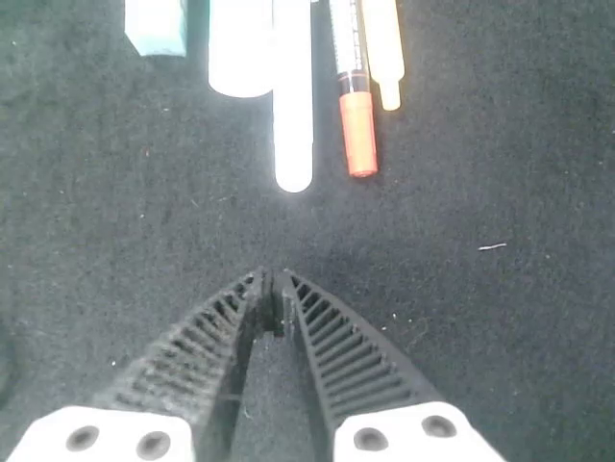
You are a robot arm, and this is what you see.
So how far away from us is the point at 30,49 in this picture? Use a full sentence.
From the viewpoint of this photo, the point at 30,49 is 0.146m away.

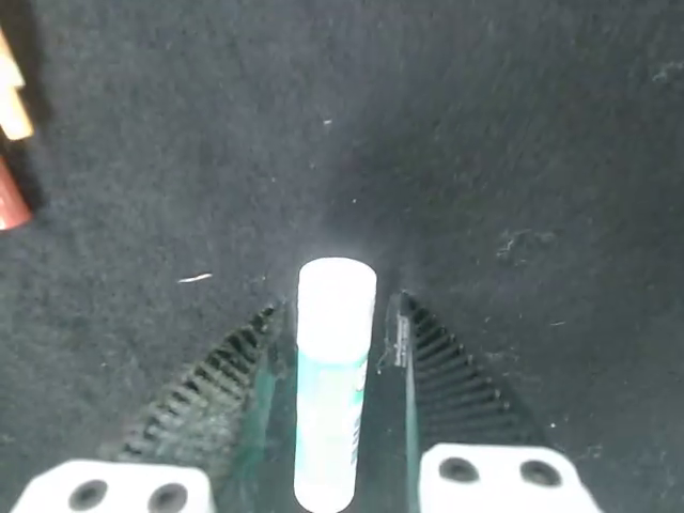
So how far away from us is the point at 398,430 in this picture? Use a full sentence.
From the viewpoint of this photo, the point at 398,430 is 0.162m away.

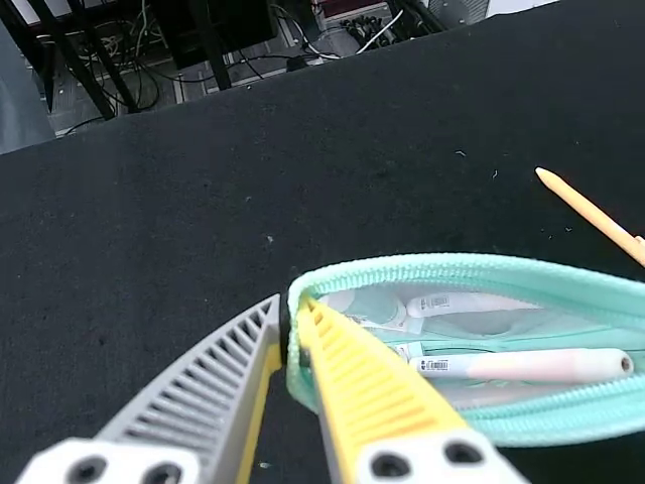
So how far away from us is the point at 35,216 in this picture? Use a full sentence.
From the viewpoint of this photo, the point at 35,216 is 0.318m away.

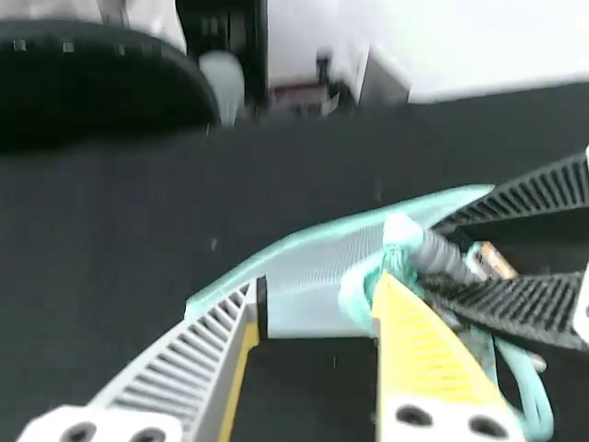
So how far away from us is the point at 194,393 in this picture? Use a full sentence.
From the viewpoint of this photo, the point at 194,393 is 0.081m away.

